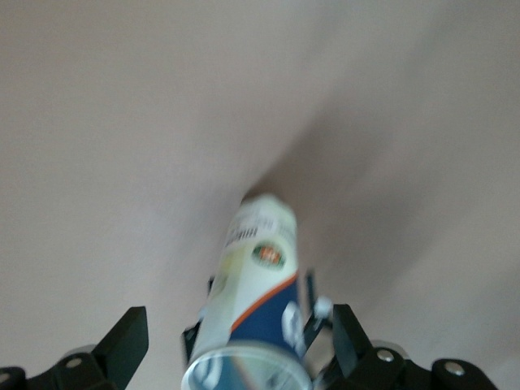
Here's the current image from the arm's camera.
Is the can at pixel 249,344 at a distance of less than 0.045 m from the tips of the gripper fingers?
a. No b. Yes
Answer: b. Yes
